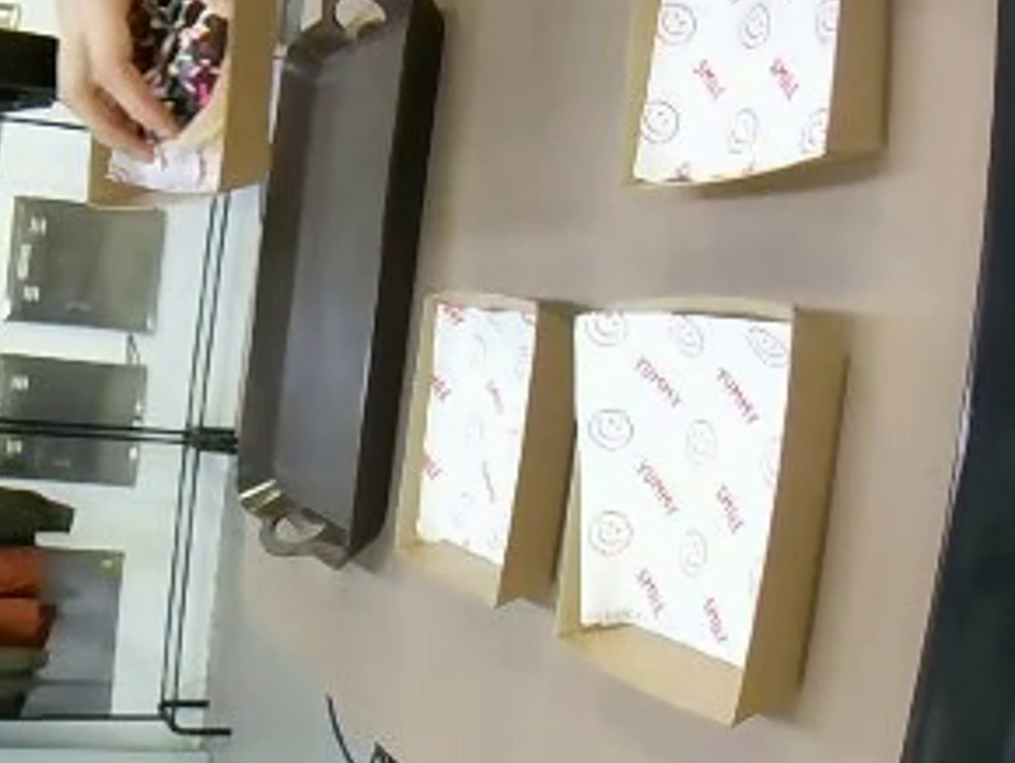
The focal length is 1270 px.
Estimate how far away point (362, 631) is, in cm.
83.1
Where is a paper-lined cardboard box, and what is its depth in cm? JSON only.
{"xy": [530, 505], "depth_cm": 59.0}
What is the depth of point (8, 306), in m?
4.028
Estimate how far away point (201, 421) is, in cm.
429.8
